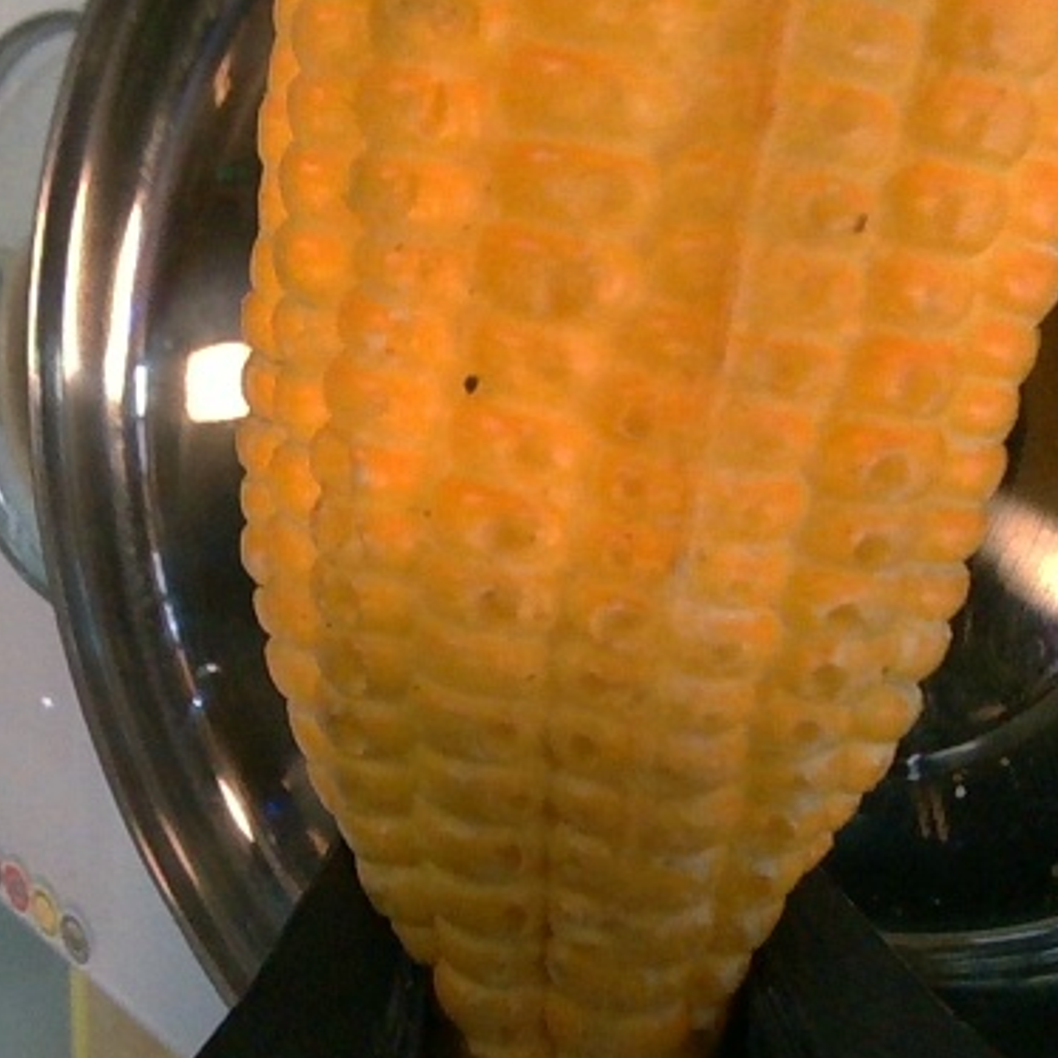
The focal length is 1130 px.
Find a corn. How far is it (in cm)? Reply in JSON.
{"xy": [653, 458], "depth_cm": 6.0}
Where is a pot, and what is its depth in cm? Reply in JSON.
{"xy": [137, 517], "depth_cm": 20.2}
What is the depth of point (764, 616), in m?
0.062
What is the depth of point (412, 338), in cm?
6.2
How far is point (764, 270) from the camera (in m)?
0.059
